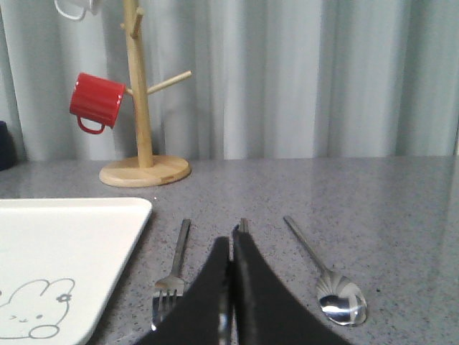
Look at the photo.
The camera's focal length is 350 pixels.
**Question:** In the wrist camera's image, what's the vertical gap between the fork at (172, 277) and the gripper's pointing direction?
**Answer:** 118mm down

**Question:** Say how the jaws should travel, in their own frame, to arrive at the spoon at (330, 281).
**Answer:** 81mm to the right; 122mm down; 143mm forward

**Question:** what sideways move puts the gripper in line with the fork at (172, 277)?
**Answer:** 49mm to the left

**Question:** tcp to the fork at (172, 277) along the approach axis, how far
**Answer:** ~141mm

